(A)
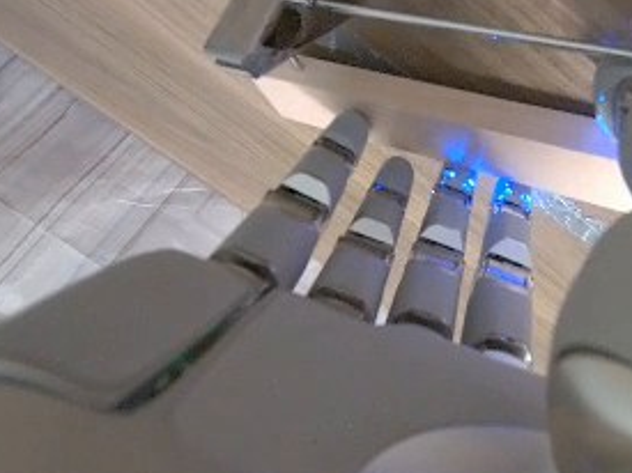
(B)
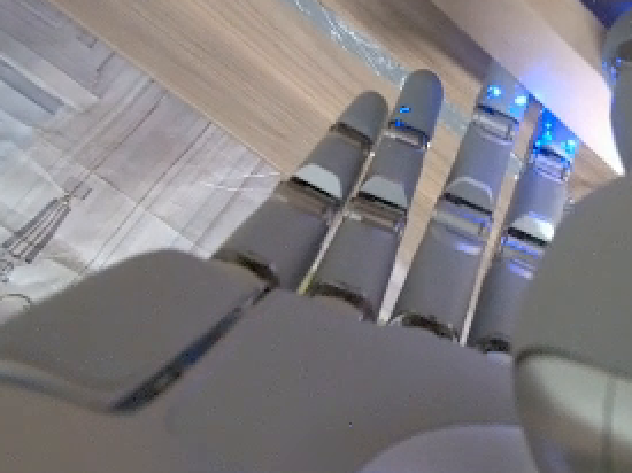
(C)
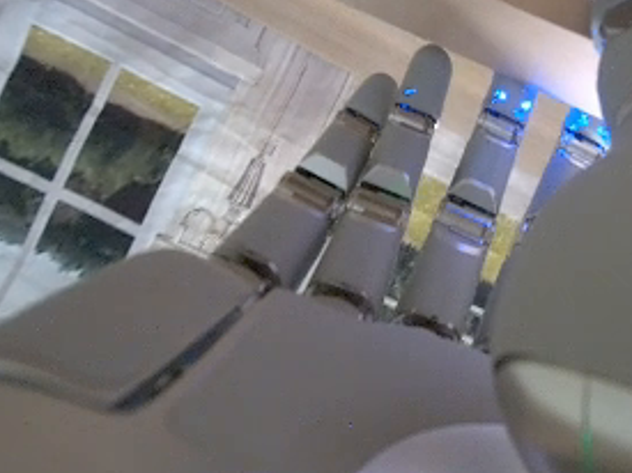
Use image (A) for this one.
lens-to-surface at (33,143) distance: 17.6 inches
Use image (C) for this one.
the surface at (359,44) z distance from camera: 15.8 inches
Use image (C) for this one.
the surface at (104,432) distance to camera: 2.3 inches
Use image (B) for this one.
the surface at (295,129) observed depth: 10.0 inches
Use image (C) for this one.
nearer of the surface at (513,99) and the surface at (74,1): the surface at (513,99)
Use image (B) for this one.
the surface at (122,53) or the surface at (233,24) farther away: the surface at (122,53)
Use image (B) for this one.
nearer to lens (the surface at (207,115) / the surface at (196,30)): the surface at (196,30)
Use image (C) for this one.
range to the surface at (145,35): 22.2 inches
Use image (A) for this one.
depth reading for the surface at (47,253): 16.9 inches
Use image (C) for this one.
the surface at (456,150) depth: 20.1 inches
